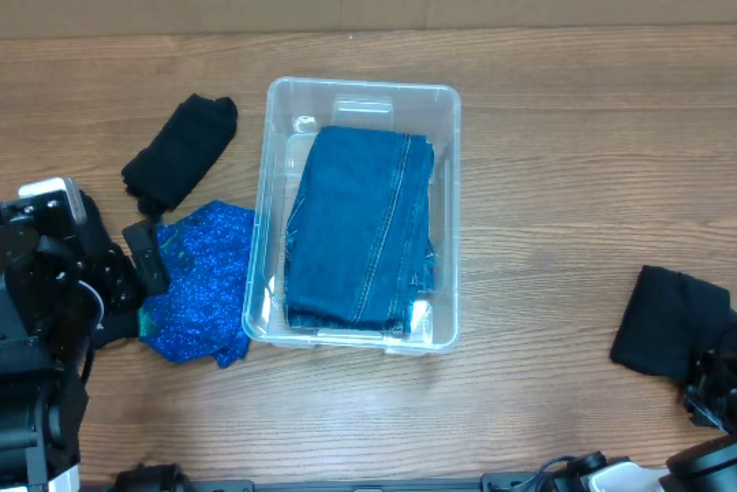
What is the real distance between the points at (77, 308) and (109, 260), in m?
0.054
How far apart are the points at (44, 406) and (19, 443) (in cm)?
2.6
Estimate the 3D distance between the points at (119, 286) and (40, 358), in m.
0.126
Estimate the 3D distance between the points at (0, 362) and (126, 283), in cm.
13.6
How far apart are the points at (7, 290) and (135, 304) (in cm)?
16.3
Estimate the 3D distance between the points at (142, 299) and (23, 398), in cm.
17.1
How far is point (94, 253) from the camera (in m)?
0.535
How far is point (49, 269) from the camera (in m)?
0.446
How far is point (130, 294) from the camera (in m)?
0.556
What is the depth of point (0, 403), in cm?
39.8
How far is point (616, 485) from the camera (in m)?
0.614
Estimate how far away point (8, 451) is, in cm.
39.0
